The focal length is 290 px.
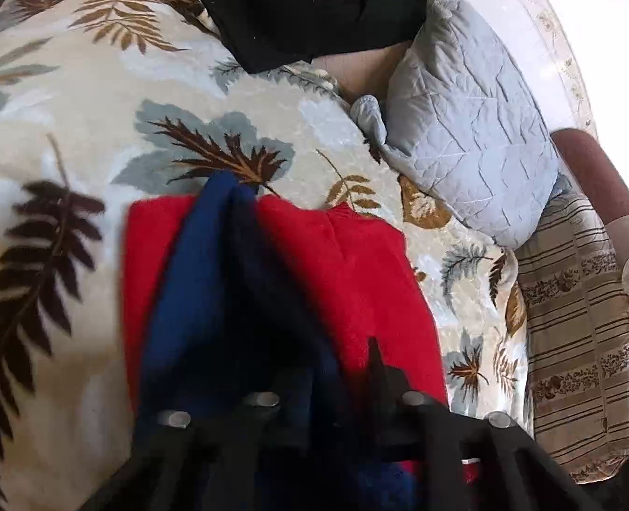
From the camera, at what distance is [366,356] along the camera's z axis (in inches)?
4.18

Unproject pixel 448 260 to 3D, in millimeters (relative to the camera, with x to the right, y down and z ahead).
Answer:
(209, 7, 414)

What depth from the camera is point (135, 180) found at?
0.151 m

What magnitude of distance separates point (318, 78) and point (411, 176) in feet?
0.678

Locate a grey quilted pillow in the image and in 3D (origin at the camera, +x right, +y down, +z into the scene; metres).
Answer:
(471, 136), at (0.242, -0.193, 0.376)

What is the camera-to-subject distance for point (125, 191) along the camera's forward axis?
0.144 m

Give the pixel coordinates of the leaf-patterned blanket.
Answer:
[79,103]

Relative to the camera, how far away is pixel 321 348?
109 mm

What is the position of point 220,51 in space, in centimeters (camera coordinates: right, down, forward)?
(-11.2, -23.5, 25.6)

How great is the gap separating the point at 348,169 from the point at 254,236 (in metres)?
0.213

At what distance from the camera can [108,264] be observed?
0.414ft

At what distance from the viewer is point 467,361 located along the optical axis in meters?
0.350

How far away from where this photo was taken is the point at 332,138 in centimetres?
32.8

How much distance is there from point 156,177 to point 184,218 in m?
0.048

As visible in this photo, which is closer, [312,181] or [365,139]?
[312,181]

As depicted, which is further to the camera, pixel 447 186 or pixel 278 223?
pixel 447 186

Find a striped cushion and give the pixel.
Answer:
[579, 336]

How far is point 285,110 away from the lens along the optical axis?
0.951ft

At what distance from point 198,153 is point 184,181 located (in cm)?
3.2

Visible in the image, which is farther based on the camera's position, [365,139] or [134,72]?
[365,139]
